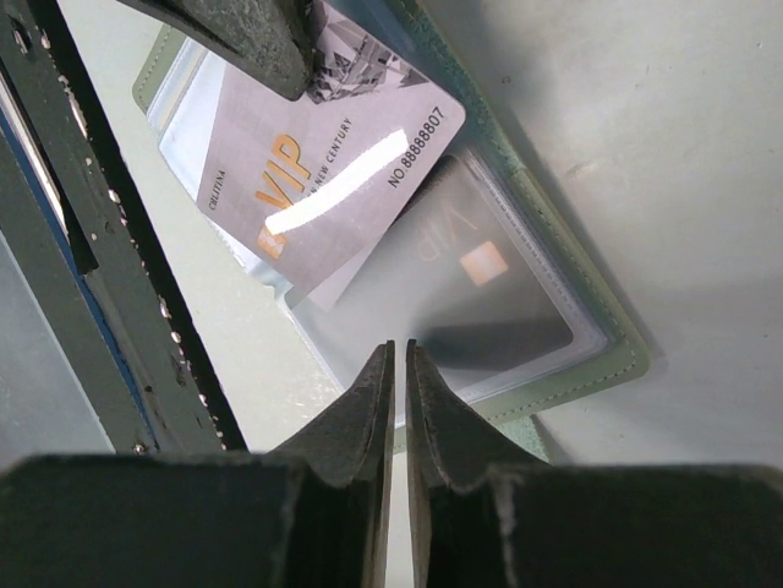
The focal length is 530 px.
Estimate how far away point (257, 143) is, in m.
0.138
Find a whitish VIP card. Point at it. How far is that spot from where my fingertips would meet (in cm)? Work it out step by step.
Where the fingertips would meet: pixel (399, 354), depth ~ 14.9 cm
Whitish VIP card: pixel (318, 162), depth ~ 13.2 cm
Forward = object depth - fingertip depth = 13.2 - 14.9 = -1.7 cm
Right of the fingertips ~ -2.0 cm
Down from the fingertips ~ -5.0 cm
Total distance = sqrt(forward**2 + right**2 + down**2) = sqrt((-1.7)**2 + (-2.0)**2 + (-5.0)**2) = 5.6 cm
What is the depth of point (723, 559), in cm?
2.9
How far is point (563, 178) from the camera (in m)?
0.124
